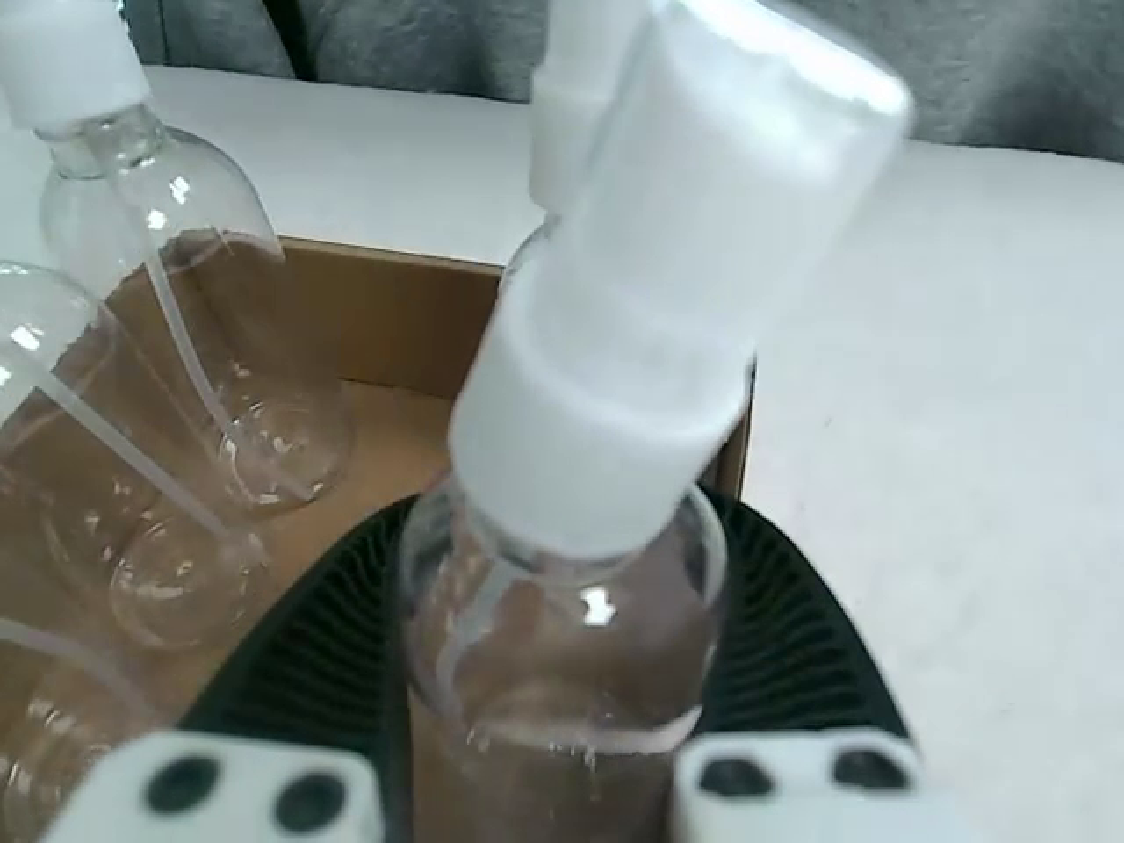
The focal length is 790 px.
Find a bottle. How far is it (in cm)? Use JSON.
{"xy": [153, 218], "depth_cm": 16.0}
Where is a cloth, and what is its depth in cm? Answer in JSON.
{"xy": [1024, 74], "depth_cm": 28.5}
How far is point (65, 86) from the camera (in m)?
0.138
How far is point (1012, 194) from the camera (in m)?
0.302
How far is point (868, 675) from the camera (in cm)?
9.0
